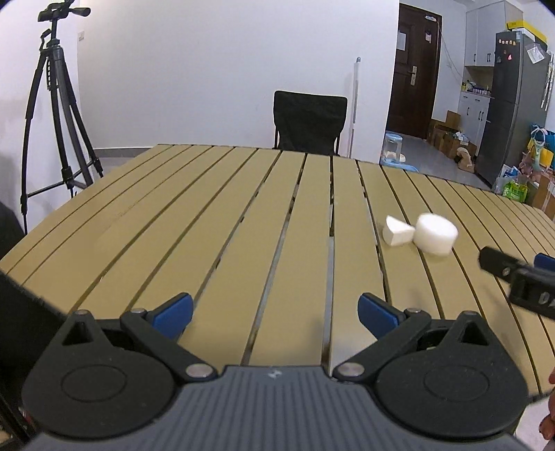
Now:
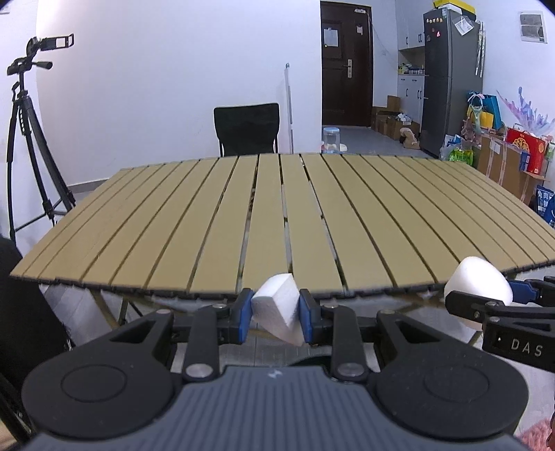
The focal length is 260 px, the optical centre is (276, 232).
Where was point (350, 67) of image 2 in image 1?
[414, 74]
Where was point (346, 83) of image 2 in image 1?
[409, 90]
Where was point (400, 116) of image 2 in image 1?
[457, 134]
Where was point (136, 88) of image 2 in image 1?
[191, 58]
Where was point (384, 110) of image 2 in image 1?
[442, 125]
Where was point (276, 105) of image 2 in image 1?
[344, 99]
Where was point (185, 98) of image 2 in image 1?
[243, 75]
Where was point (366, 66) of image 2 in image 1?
[430, 76]
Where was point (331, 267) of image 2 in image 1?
hidden
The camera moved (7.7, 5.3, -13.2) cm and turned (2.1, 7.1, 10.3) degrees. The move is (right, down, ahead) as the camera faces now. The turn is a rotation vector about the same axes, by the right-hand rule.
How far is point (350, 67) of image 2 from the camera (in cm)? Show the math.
Match in image 1: (414, 74)
Lens distortion: too large to triangulate
Depth by eye ≈ 339.4 cm
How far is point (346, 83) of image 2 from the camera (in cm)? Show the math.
Match in image 1: (409, 90)
Lens distortion: too large to triangulate
Depth by eye ≈ 354.3 cm
